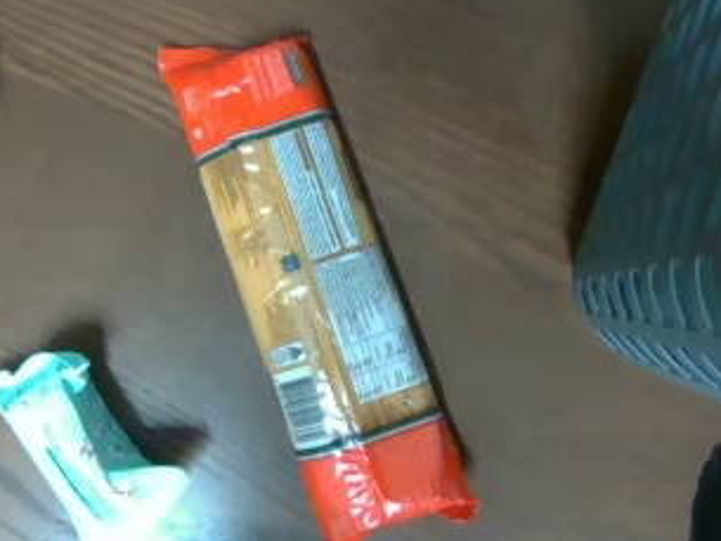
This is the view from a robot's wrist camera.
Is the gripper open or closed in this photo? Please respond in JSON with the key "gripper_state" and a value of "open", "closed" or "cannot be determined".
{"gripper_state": "cannot be determined"}

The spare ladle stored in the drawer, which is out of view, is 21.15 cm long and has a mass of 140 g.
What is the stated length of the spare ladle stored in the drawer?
21.15 cm

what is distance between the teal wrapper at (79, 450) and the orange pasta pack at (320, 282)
roughly 6.4 inches

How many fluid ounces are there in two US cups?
16 US fluid ounces

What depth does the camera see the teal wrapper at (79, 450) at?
roughly 16.0 inches

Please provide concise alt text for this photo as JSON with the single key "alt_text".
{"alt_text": "A long package with red-orange ends lies on a brown wood-grain surface, with a pale teal packet at lower left and a dark plastic basket at right."}

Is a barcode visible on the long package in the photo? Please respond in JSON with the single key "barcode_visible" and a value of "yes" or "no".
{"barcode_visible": "yes"}

